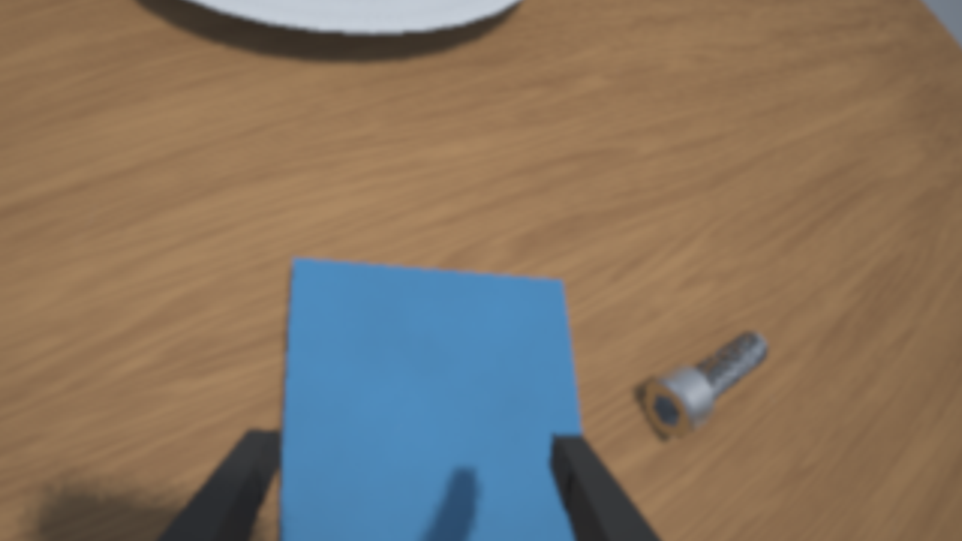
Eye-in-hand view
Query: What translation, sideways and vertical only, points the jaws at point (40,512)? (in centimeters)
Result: left 11.6 / down 3.7
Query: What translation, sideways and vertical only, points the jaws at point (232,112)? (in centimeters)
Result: left 7.7 / up 8.1
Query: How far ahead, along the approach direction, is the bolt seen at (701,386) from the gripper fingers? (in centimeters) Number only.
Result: 6.4
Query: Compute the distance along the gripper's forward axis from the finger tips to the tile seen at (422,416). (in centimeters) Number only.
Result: 5.3
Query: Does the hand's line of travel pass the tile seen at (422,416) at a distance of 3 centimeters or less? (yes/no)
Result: Yes.
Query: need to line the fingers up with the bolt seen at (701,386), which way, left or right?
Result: right
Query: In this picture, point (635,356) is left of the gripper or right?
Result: right
